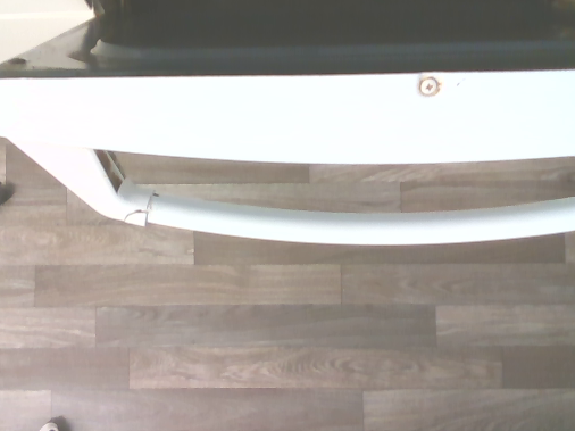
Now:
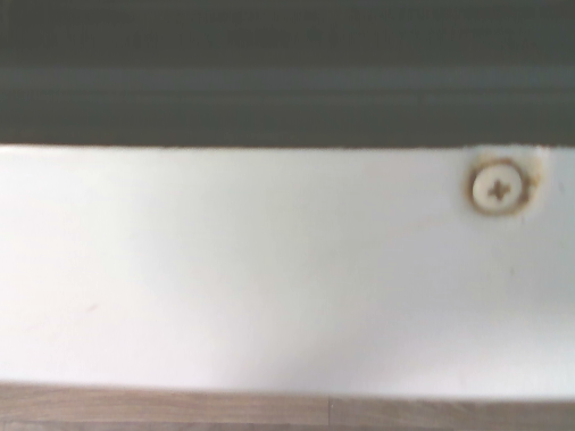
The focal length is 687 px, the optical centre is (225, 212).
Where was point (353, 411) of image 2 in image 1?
[360, 293]
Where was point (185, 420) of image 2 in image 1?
[231, 304]
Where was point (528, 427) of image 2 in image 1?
[495, 301]
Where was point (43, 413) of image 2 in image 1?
[122, 301]
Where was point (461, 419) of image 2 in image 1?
[443, 297]
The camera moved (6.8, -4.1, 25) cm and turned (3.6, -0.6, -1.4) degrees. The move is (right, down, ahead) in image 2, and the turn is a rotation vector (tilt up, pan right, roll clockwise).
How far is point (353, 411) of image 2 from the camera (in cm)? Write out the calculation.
Same point in image 1: (360, 293)
Lens distortion: small
Corrected for the turn = (360, 293) rotated by (-3.6, 0.6, 1.4) degrees = (366, 341)
Parallax in y = 341 − 411 = -70 px
Pixels from centre = 341 − 212 = 129 px
Depth = (focal length × move down − pixels from centre × move ahead) ÷ parallax = (687 × (-4.1) − 129 × 25) ÷ (-70) = (-2816.7 − 3225) ÷ (-70) = -6041.7 ÷ (-70) = 86.3 cm
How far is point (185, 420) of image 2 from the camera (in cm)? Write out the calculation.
Same point in image 1: (231, 304)
Lens distortion: small
Corrected for the turn = (231, 304) rotated by (-3.6, 0.6, 1.4) degrees = (235, 349)
Parallax in y = 349 − 420 = -71 px
Pixels from centre = 349 − 212 = 137 px
Depth = (focal length × move down − pixels from centre × move ahead) ÷ parallax = (687 × (-4.1) − 137 × 25) ÷ (-71) = (-2816.7 − 3425) ÷ (-71) = -6241.7 ÷ (-71) = 87.9 cm
